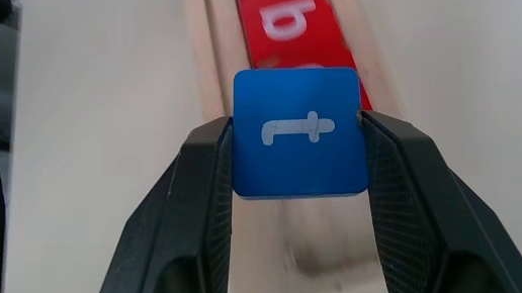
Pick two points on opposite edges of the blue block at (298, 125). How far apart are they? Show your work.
Real span ≈ 3.2 cm
Opposite edges: (296, 69), (301, 196)
Apparent span = sqrt((301 - 296)^2 + (196 - 69)^2) = 127 px
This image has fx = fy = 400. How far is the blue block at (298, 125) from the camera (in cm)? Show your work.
Depth = focal length * real span / apparent span = 400 * 3.2 / 127 = 10.1 cm
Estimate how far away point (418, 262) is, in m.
0.065
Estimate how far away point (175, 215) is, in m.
0.063
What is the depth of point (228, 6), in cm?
14.7
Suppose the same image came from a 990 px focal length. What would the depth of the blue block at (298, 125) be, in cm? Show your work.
Depth = focal length * real span / apparent span = 990 * 3.2 / 127 = 24.9 cm
